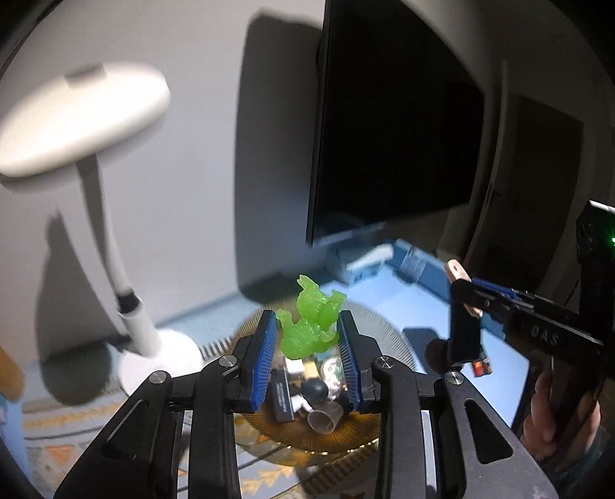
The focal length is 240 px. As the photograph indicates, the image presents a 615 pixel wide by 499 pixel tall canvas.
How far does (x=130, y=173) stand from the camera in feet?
0.815

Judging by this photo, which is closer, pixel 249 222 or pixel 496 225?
pixel 249 222

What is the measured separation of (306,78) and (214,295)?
445 millimetres

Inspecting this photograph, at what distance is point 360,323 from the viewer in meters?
0.395

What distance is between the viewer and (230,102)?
0.289 m

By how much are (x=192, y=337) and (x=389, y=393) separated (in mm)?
403

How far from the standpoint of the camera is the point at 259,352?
0.085 m

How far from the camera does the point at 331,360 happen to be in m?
0.352

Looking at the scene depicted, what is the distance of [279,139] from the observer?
370 mm

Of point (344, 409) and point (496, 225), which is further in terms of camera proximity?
point (496, 225)

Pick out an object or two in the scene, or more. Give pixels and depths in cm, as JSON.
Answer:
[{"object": "translucent green figurine", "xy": [309, 324], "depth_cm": 11.9}, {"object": "ribbed amber dish", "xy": [342, 441], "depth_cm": 22.4}, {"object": "blue desk", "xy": [419, 303], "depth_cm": 50.9}]

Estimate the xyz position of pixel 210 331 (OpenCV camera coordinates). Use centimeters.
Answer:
(-17.3, 13.7, 39.6)

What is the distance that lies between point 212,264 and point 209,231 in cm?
6.5

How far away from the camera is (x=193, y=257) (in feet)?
1.225

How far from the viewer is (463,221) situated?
4.472 ft

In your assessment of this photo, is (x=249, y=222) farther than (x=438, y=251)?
No

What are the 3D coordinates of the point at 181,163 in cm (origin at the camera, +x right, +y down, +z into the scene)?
(-17.9, -13.5, 29.1)

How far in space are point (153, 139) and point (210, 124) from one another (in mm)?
87
